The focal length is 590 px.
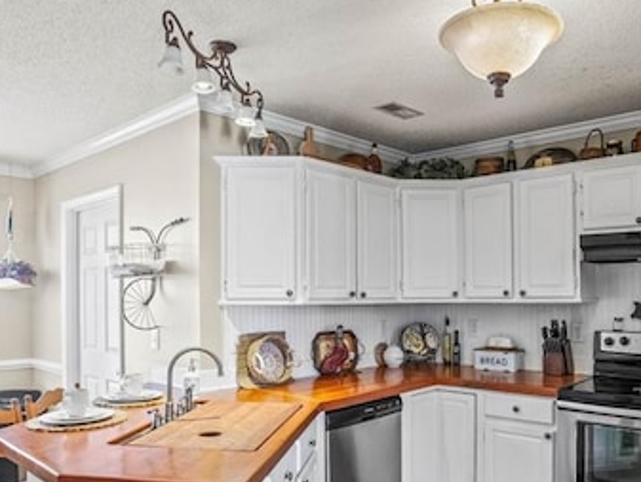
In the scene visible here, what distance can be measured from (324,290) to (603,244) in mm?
1647

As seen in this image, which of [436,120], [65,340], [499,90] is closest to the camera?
[499,90]

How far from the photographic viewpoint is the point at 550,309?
12.7 feet

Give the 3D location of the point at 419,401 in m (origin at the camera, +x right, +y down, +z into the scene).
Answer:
(0.61, 0.98, 3.47)

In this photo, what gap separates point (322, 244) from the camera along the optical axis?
3541 mm

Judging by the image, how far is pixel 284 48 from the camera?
9.17 feet

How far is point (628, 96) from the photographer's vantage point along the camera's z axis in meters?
3.34

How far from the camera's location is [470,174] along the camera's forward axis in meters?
4.40

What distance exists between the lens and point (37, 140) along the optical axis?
4.44 metres

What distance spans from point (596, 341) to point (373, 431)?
1.54 m

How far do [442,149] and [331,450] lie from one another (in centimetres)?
259

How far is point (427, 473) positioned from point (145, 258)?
2.15m

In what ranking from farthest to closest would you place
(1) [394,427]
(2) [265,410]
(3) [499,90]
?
(1) [394,427], (2) [265,410], (3) [499,90]

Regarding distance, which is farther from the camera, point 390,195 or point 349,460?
point 390,195

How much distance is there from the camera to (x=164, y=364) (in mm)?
3546

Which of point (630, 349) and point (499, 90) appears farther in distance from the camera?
point (630, 349)

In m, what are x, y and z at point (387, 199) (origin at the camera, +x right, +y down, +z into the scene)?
(0.46, -0.27, 3.99)

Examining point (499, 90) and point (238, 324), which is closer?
point (499, 90)

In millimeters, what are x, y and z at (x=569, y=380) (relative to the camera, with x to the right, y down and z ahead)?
(1522, 848, 3439)

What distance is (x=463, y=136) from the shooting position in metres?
4.24

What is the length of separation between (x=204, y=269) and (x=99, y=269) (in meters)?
1.53

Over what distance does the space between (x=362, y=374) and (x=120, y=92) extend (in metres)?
2.23

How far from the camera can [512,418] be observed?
3.27 metres
